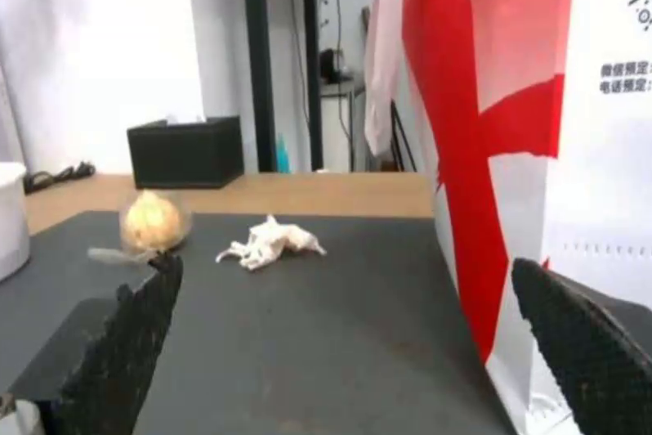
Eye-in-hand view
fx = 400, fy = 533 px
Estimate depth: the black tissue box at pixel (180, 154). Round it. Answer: It's roughly 80 centimeters from the lens.
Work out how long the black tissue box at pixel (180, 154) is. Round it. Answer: I'd put the black tissue box at pixel (180, 154) at 23 centimeters.
